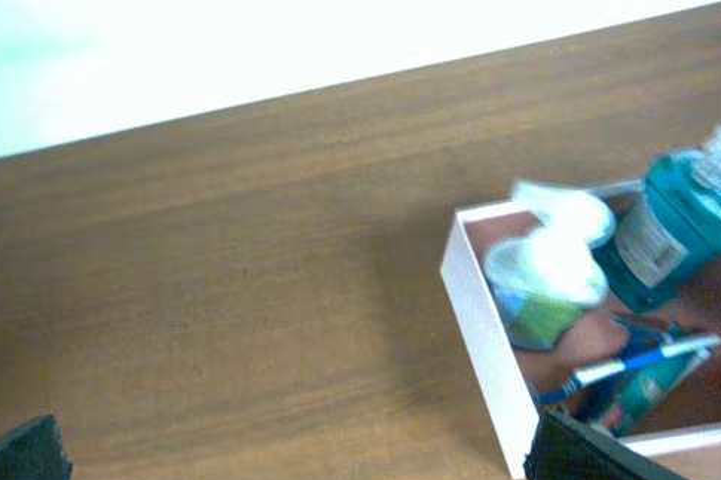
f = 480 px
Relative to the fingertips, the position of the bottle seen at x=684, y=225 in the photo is higher.
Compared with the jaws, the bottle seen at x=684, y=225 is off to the right.
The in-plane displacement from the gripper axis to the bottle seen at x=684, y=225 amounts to 27 centimeters to the right and 5 centimeters down.
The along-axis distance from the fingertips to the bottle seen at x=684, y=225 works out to 25 centimeters.
